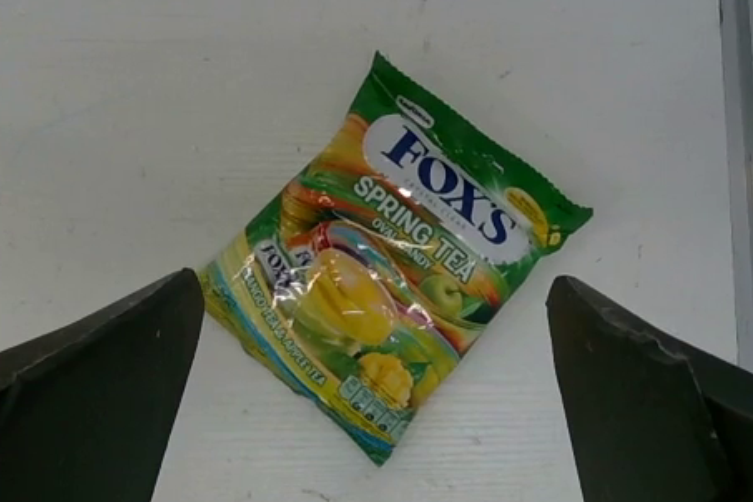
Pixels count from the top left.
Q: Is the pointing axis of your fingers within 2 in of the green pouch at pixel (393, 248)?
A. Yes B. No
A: B.
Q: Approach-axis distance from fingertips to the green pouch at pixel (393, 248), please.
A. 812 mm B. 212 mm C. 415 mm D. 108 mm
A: D.
